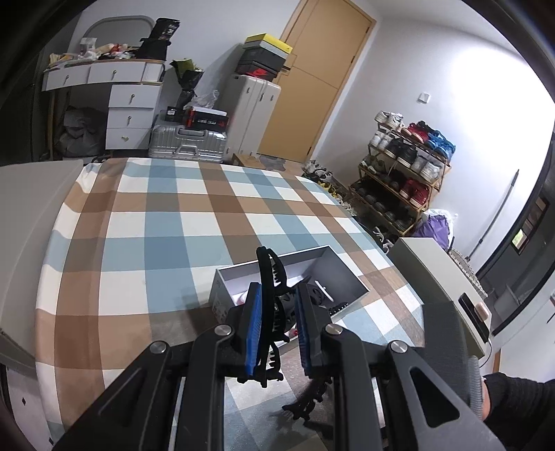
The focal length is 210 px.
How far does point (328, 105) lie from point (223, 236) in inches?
91.05

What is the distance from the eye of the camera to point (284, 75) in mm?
1596

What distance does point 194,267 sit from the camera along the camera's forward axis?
272 millimetres

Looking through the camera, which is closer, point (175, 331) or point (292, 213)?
point (175, 331)

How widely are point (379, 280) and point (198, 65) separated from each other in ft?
6.272

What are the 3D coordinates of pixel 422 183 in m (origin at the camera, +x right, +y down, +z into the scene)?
(1.011, -0.376, 1.214)

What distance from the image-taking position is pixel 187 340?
0.194m

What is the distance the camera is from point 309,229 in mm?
465

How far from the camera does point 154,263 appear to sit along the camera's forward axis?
24.7 centimetres

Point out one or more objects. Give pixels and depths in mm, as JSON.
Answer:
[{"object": "open grey box", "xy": [350, 274], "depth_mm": 291}, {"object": "checked tablecloth", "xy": [156, 225], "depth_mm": 299}]

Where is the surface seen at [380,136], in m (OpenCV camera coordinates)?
(0.790, -0.774, 1.380)

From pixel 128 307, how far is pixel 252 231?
0.245 meters

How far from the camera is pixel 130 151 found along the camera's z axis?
1.128 metres

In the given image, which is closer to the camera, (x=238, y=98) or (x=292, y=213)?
(x=292, y=213)

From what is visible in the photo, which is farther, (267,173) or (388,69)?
(388,69)

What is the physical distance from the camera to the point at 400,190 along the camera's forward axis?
1.335 meters

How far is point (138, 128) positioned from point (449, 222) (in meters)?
2.201

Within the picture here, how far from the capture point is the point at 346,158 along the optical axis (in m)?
2.054
